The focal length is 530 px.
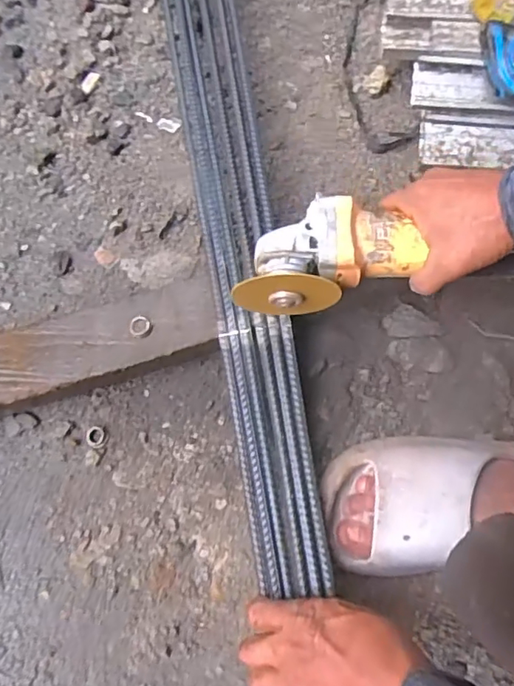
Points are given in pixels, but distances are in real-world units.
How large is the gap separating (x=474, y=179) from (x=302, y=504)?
310 millimetres

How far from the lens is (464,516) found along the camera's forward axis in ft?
1.498

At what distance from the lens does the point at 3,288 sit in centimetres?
61.6

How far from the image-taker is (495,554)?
289mm

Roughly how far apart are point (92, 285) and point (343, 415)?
0.319 metres

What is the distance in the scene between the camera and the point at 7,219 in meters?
0.638

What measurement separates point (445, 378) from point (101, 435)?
37.0 centimetres

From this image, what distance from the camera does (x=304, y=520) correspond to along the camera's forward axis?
47.4 centimetres

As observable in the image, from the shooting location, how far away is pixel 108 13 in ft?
2.322

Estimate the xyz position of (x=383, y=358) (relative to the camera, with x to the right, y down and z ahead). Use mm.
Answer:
(134, 17, 566)

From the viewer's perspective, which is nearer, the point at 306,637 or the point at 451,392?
the point at 306,637

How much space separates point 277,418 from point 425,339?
0.621 ft

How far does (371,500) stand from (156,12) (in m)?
0.668

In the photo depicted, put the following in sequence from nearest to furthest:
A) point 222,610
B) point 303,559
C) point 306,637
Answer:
1. point 306,637
2. point 303,559
3. point 222,610

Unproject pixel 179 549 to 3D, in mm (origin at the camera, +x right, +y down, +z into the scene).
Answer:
(-77, 206, 534)

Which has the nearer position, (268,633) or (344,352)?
(268,633)

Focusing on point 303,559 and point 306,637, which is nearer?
point 306,637

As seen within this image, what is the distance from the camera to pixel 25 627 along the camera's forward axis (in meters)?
0.528

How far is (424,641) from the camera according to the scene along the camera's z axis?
0.507 m

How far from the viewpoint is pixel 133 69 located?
690 millimetres

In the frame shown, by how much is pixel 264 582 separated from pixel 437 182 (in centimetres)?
36.3

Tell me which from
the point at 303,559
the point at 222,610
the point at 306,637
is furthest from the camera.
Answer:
the point at 222,610

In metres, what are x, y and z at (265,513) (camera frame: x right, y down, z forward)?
(0.008, 0.151, 0.475)
